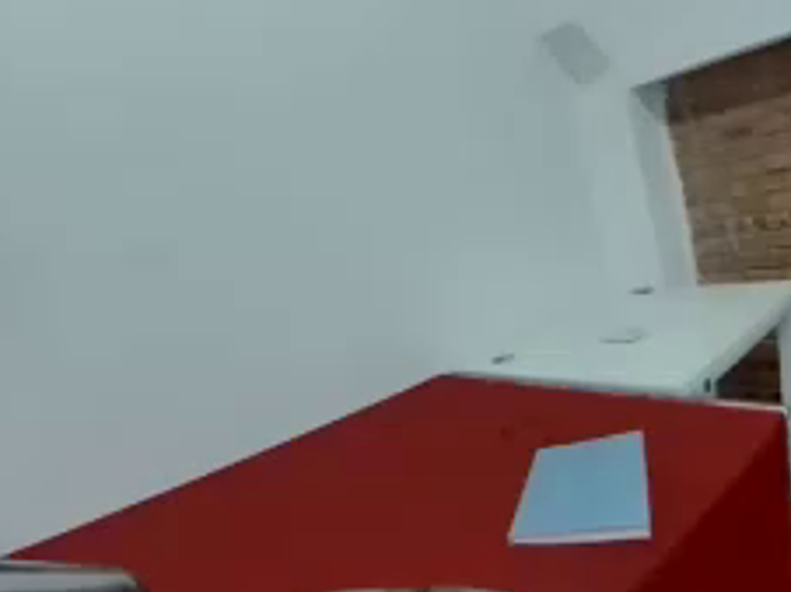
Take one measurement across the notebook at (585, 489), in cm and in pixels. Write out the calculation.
Actual span ~ 15.2 cm
Edges: (523, 493), (649, 485)
Span in the image = sqrt((649 - 523)**2 + (493 - 485)**2) = 126 px
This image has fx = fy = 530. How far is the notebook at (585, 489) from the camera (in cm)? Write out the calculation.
Distance = focal length * actual span / span in the image = 530 * 15.2 / 126 = 63.9 cm
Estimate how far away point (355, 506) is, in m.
0.734
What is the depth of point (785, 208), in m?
1.430
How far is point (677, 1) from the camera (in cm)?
134.8
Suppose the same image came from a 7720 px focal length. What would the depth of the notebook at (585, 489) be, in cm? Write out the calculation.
Distance = focal length * actual span / span in the image = 7720 * 15.2 / 126 = 931.3 cm
